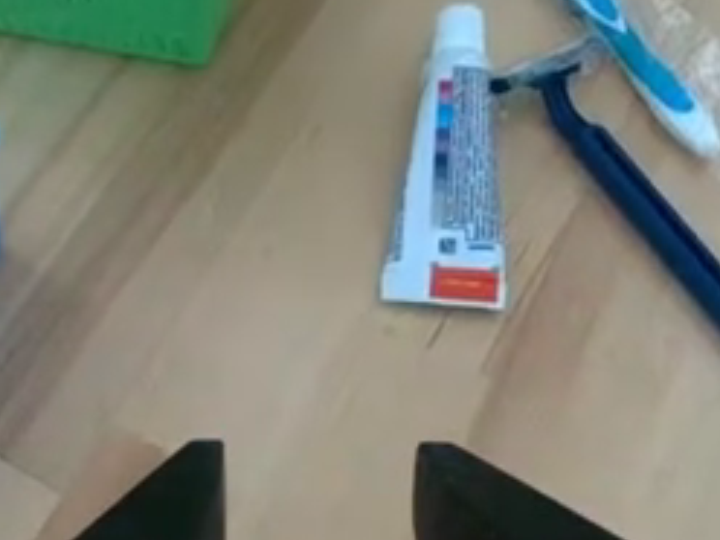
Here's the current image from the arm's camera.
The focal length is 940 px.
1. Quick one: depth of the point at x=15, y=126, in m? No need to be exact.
0.32 meters or so.
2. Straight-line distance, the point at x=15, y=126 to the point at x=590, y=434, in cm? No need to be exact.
My estimate is 21 centimeters.
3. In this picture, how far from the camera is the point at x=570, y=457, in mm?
Maybe 272 millimeters.
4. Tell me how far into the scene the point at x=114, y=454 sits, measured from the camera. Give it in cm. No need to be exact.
Close to 27 centimeters.
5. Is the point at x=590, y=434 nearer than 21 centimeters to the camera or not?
No
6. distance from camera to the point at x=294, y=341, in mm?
That's 285 millimeters.
